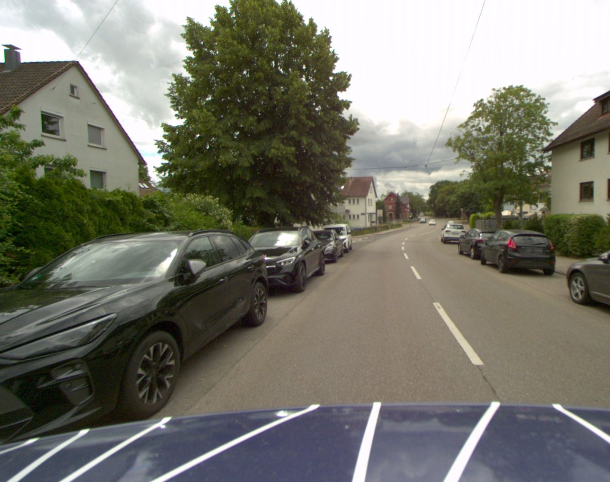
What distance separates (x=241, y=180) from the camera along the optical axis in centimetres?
2258

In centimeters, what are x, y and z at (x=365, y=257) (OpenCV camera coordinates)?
(329, 86, 1795)

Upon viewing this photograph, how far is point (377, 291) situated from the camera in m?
8.67

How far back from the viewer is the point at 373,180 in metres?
73.0

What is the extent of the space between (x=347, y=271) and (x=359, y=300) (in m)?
5.11

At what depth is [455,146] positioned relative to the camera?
2708 centimetres

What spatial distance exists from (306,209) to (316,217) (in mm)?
1243

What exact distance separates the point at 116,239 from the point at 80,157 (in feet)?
55.6

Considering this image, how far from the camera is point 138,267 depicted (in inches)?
205

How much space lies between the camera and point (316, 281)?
442 inches

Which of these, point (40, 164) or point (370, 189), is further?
point (370, 189)

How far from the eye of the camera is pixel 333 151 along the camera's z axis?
68.8 feet

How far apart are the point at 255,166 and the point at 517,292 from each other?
1605 centimetres

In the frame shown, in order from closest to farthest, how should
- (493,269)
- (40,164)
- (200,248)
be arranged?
1. (200,248)
2. (40,164)
3. (493,269)

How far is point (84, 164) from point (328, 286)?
19995 millimetres

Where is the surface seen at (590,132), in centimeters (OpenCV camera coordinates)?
(1743, -664, 1812)

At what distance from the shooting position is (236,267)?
5636mm

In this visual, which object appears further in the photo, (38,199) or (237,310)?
(38,199)

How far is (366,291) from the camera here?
28.7 feet

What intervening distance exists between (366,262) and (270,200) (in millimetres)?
7588

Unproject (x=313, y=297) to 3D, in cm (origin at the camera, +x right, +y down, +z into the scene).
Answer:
(31, 137, 880)

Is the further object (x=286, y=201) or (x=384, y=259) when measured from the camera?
(x=286, y=201)

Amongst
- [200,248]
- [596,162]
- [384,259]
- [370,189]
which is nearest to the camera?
[200,248]
